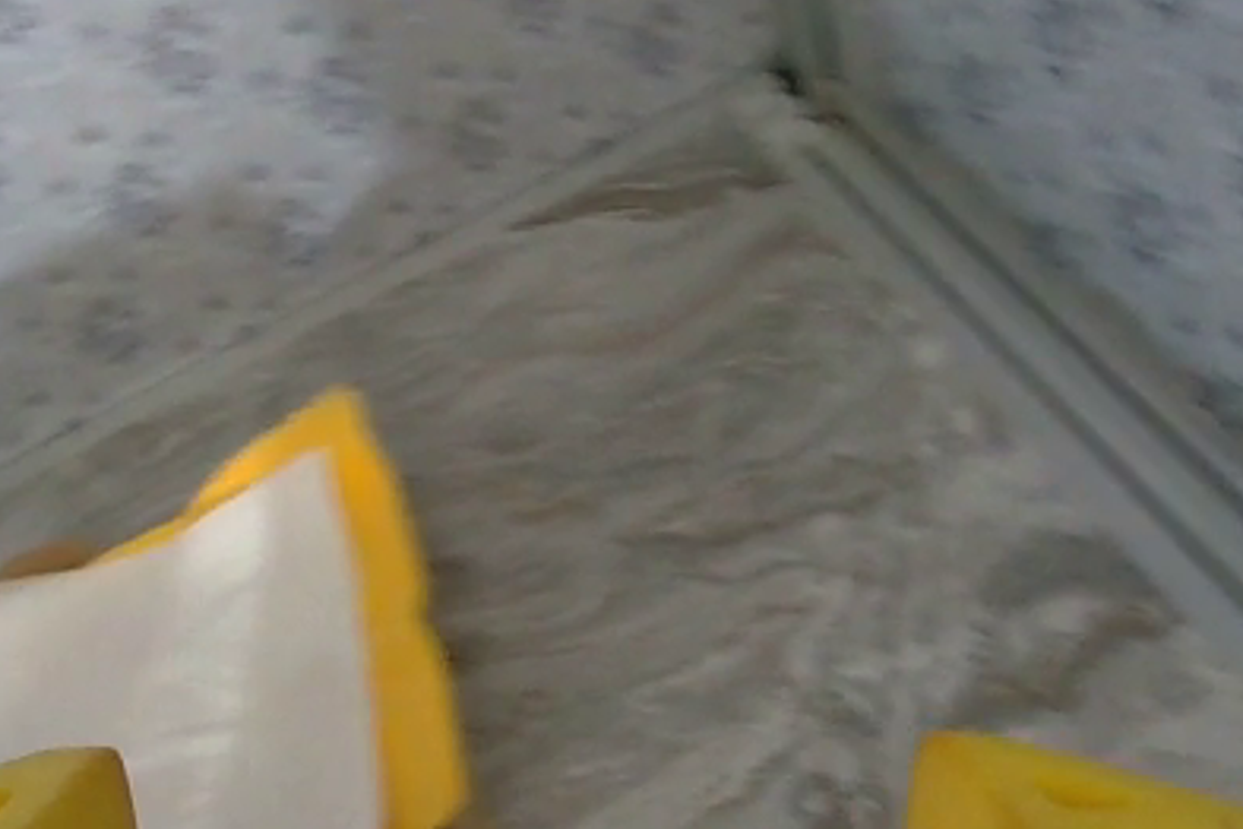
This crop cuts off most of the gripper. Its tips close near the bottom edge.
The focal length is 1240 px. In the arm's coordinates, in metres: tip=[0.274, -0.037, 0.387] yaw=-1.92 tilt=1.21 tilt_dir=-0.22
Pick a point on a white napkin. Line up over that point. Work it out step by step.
White napkin: at (204, 656)
Where the gripper would land: below the picture
Error right in the picture ≈ -0.242 m
Error up in the picture ≈ 0.213 m
Picture right, in the arm's axes = (cos(yaw), sin(yaw)) = (cos(-1.92), sin(-1.92)) = (-0.342, -0.940)
Picture up, in the arm's axes = (-sin(yaw), cos(yaw)) = (0.940, -0.342)
Move = error right × picture right + error up × picture up = -0.242 × (-0.342, -0.940) + 0.213 × (0.940, -0.342) = (0.283, 0.155) m
Target = tip + move = (0.274, -0.037) + (0.283, 0.155) = (0.557, 0.118) m
Length of the move = √(0.283² + 0.155²) = 0.323 m
Lined up already (within 0.02 m)? 0.323 ≥ 0.02, so no
